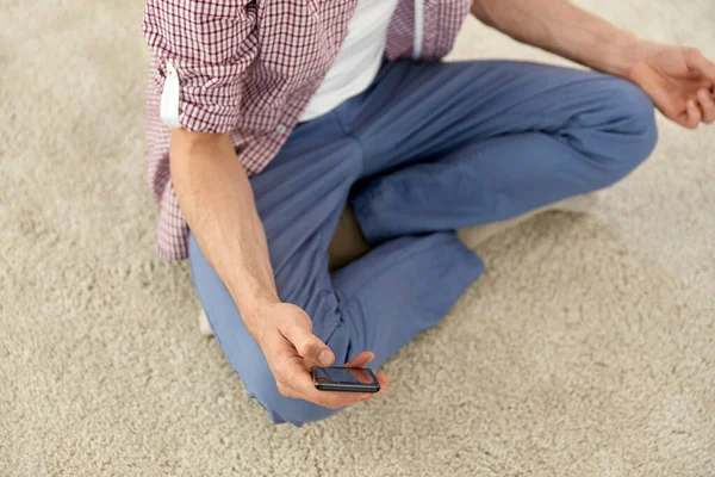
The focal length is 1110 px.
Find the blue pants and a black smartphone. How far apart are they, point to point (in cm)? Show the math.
Blue pants: pixel (418, 197), depth ~ 159.8 cm
Black smartphone: pixel (346, 379), depth ~ 121.8 cm
Difference in the image plane ~ 23.7 cm
Depth difference = 159.8 - 121.8 = 38.0 cm
Total distance = sqrt(difference in the image plane**2 + depth difference**2) = sqrt(23.7**2 + 38.0**2) = 44.8 cm
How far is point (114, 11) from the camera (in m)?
2.024
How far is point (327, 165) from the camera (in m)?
1.495
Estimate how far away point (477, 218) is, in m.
1.621
